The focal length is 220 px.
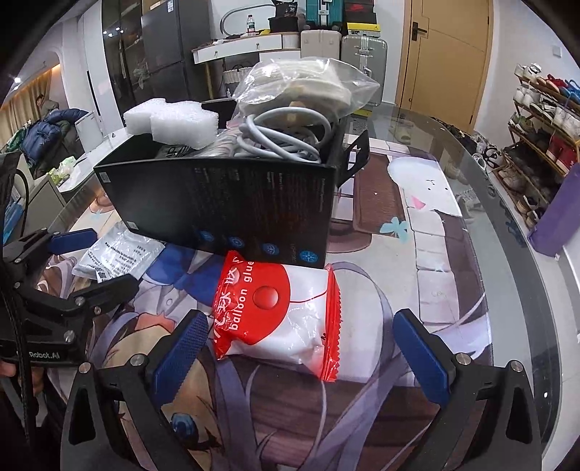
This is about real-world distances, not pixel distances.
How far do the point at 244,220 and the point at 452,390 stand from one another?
11.8 centimetres

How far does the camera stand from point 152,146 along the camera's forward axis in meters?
0.158

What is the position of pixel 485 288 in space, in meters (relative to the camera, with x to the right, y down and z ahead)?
(0.141, 0.029, 0.125)

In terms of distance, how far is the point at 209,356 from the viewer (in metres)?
0.102

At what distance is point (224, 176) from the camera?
0.302 ft

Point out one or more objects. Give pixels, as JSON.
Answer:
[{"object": "grey cable", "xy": [286, 137]}, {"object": "round glass table", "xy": [508, 225]}, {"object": "shoe rack", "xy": [544, 120]}]

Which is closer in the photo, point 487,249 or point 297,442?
point 297,442

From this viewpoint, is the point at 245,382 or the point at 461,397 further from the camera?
the point at 245,382

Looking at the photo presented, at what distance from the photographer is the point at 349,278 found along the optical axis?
0.134 meters

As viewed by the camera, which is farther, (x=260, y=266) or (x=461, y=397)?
(x=260, y=266)

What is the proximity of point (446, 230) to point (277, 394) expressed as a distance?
0.174m

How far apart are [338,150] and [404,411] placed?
0.130 meters

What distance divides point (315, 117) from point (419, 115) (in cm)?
50.6

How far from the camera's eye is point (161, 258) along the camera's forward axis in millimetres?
143

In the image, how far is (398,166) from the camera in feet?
0.728

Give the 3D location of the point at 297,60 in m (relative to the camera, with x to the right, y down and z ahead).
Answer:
(-0.002, -0.083, 0.070)

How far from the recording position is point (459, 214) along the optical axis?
0.574ft

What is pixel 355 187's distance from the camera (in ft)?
0.631
